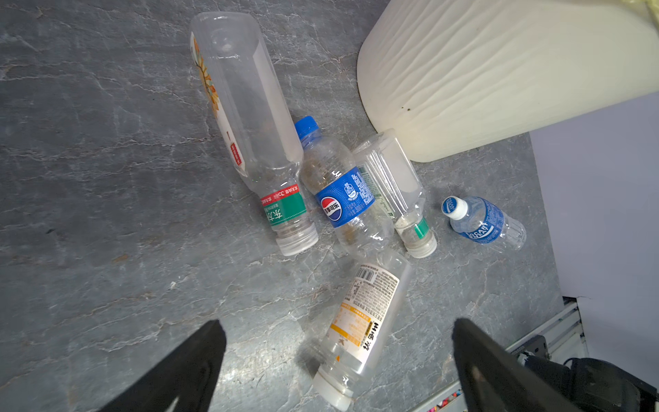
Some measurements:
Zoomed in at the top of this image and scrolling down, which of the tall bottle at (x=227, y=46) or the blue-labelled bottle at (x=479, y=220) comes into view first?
the tall bottle
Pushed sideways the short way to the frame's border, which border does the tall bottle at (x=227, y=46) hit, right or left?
left
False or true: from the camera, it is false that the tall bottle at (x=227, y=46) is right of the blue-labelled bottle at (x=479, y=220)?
true
